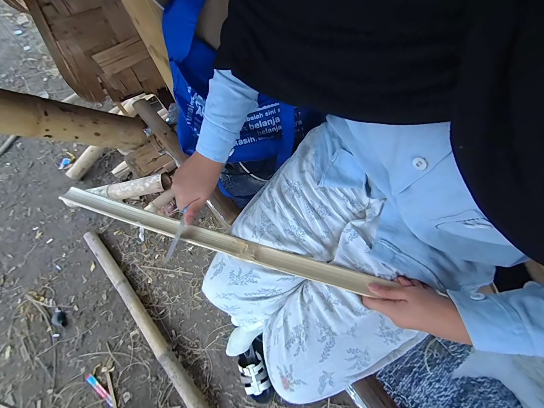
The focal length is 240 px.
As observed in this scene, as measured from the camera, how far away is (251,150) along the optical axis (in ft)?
1.723

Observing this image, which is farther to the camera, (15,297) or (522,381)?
(15,297)

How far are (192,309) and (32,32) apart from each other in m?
2.208

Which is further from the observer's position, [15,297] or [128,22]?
[15,297]

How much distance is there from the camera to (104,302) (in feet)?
3.514

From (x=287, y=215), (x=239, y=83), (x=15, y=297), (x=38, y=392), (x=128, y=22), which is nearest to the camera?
(x=239, y=83)

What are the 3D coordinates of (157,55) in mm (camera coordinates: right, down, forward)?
(-237, -309, 490)

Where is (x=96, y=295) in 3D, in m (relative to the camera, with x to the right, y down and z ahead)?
(-0.807, 0.422, 1.084)

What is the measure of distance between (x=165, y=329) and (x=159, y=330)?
0.023m

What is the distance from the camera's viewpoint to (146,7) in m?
0.417

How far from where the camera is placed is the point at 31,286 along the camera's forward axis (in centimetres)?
110.7

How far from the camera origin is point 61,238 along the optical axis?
1.188 metres

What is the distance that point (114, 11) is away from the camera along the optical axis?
47.4cm

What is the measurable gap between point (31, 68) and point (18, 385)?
1.830 metres

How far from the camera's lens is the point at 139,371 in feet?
3.160

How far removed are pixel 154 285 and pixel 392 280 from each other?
106.0 centimetres

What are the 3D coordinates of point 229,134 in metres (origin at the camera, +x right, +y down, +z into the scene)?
(-0.072, -0.117, 0.397)

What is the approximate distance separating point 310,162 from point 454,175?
0.227 m

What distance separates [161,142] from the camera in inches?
22.45

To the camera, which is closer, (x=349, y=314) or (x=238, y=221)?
(x=349, y=314)

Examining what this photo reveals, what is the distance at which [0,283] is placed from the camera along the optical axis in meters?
1.105

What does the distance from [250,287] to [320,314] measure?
123 millimetres

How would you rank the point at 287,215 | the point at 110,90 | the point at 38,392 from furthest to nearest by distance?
the point at 38,392, the point at 110,90, the point at 287,215
